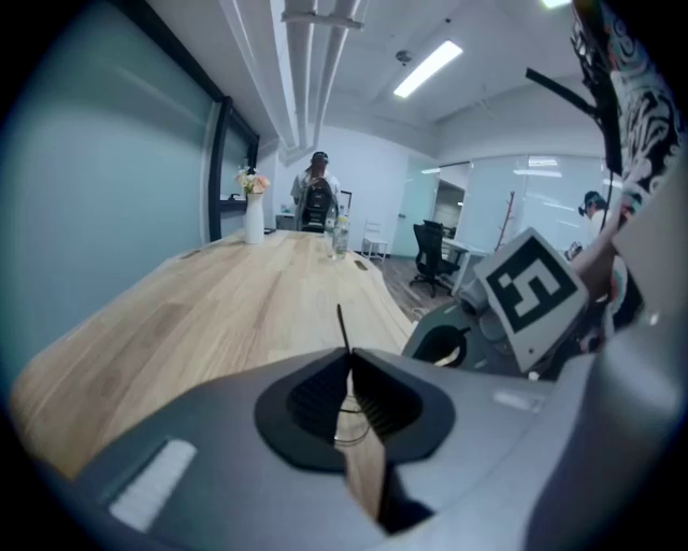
Can you tell me whether pixel (x=238, y=139) or pixel (x=339, y=132) is closer to the camera? Tell me briefly. Answer: I'd say pixel (x=238, y=139).
How much farther from the viewer is pixel (x=278, y=251) than pixel (x=263, y=324)? No need to be exact. Tell me briefly. Answer: Around 0.4 metres deeper.
Along the viewing direction, how far away is pixel (x=409, y=177)? No need to be exact. Tell me briefly. Answer: Close to 3.3 metres.
Any idea how far pixel (x=386, y=147) is from pixel (x=409, y=177)? No need to be exact. Tell me briefly. Answer: 0.8 metres or so.
need distance pixel (x=278, y=251) to pixel (x=238, y=139)
No need to be exact. Tell me briefly. Answer: Roughly 1.6 metres in a straight line.
